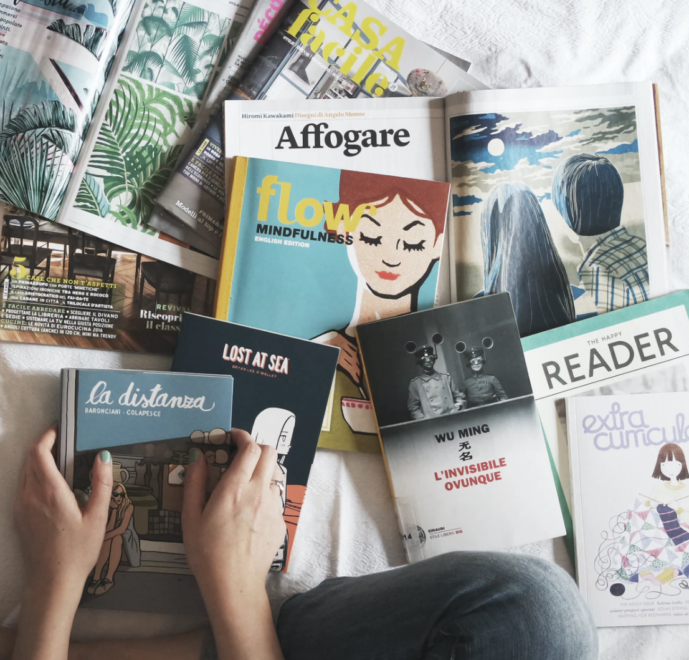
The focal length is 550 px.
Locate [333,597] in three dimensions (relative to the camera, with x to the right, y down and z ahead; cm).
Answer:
(-1, 30, 61)

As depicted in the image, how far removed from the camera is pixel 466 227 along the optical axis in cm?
70

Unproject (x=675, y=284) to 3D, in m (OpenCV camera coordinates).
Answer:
(0.43, -0.06, 0.72)

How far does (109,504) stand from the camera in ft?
2.03

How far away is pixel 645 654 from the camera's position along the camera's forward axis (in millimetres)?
683

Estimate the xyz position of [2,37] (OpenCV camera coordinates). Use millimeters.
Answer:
(-411, -352, 662)

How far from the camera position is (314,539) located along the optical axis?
0.67 meters

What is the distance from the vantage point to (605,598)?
68 centimetres

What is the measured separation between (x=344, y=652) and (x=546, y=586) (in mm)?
215

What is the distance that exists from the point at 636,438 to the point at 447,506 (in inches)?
10.1

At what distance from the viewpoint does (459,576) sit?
1.84ft

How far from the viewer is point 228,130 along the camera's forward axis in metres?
0.69

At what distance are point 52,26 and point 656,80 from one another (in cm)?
78

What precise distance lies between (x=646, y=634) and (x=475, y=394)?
0.37 metres

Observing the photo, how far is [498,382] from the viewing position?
0.68m

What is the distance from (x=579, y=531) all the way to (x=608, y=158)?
47cm

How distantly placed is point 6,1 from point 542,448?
33.5 inches

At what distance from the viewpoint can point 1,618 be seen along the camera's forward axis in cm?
62
